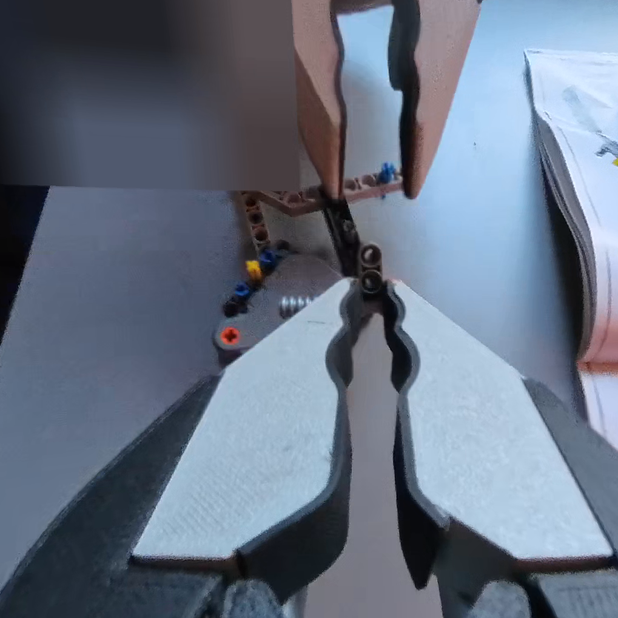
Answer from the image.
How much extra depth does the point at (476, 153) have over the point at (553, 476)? 17.5 centimeters
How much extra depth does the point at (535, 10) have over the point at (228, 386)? 18.7 centimeters
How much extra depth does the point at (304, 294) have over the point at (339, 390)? 8.3 centimeters
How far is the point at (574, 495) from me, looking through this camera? 6.7 centimeters
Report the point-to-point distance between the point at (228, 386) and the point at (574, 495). 6.3 centimeters
